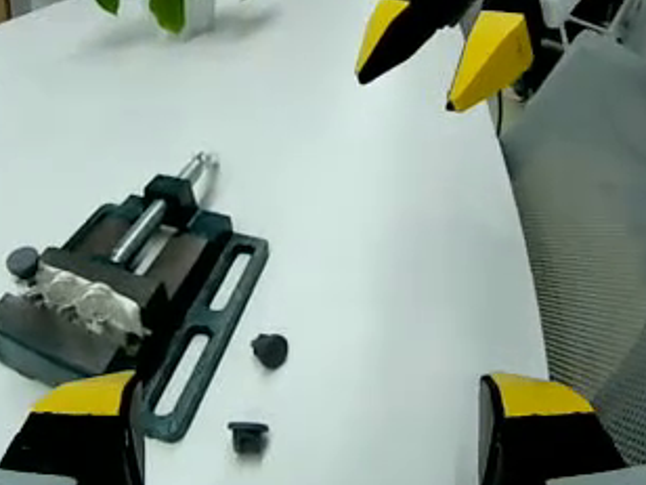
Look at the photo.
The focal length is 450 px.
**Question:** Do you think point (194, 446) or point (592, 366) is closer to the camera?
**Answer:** Point (194, 446), by the look of it.

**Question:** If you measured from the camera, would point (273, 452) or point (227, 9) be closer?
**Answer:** Should be point (273, 452).

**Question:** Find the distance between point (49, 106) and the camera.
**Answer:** Estimated at 45.8 cm.

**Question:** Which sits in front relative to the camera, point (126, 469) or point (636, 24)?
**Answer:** Point (126, 469) is closer.

